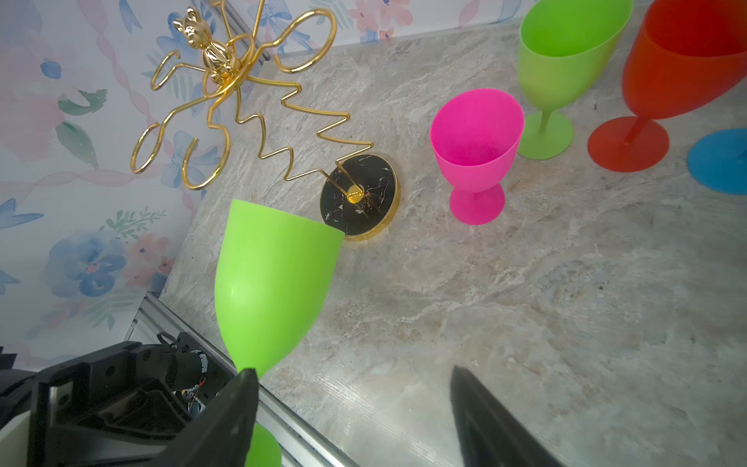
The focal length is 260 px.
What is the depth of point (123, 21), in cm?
56.0
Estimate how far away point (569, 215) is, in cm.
33.8
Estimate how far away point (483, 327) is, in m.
0.345
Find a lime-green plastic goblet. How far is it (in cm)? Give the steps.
Pixel: (569, 34)
Edges: (519, 51), (591, 84)
Size in pixels = √((591 − 519)² + (84 − 51)²) = 79 px
Physical size ≈ 7.9 cm
Distance from the camera = focal length × physical size ÷ size in pixels = 260 × 7.9 ÷ 79 = 26.0 cm
